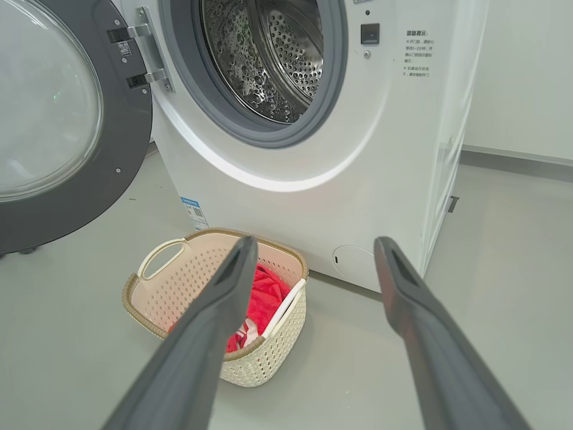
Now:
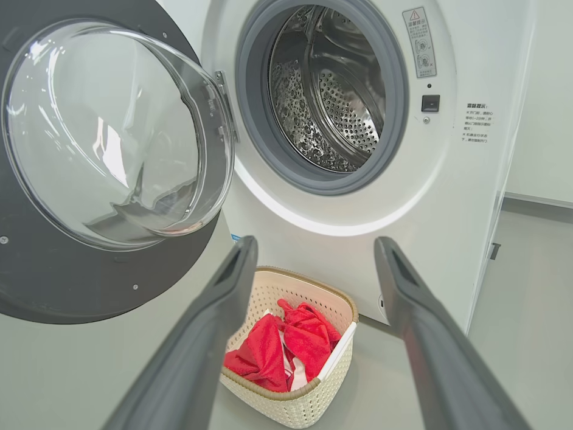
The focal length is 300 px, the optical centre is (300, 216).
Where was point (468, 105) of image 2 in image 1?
[408, 33]
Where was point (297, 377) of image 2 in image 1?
[250, 337]
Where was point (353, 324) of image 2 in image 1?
[301, 280]
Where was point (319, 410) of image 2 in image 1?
[270, 367]
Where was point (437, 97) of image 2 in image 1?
[376, 25]
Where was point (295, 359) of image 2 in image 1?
[248, 320]
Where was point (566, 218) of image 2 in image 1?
[523, 170]
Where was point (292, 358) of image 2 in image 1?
[245, 319]
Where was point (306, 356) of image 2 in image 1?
[259, 316]
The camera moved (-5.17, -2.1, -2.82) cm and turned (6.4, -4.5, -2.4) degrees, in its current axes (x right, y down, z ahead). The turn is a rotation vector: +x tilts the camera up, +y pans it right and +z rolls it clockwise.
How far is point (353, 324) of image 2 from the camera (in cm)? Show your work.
Same point in image 1: (301, 280)
Lens distortion: small
Without the rotation = (301, 280) rotated by (-6.4, 4.5, 2.4) degrees = (322, 317)
Shift in x = 322 − 353 = -31 px
Pixels from centre = 322 − 300 = 22 px
Depth = (focal length × move right − pixels from centre × move ahead) / shift = (300 × (-5.17) − 22 × (-2.82)) / (-31) = (-1551 − (-62.04)) / (-31) = -1488.96 / (-31) = 48.0 cm
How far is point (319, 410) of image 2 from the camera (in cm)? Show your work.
Same point in image 1: (270, 367)
Lens distortion: small
Without the rotation = (270, 367) rotated by (-6.4, 4.5, 2.4) degrees = (285, 410)
Shift in x = 285 − 319 = -34 px
Pixels from centre = 285 − 300 = -15 px
Depth = (focal length × move right − pixels from centre × move ahead) / shift = (300 × (-5.17) − (-15) × (-2.82)) / (-34) = (-1551 − 42.3) / (-34) = -1593.3 / (-34) = 46.9 cm
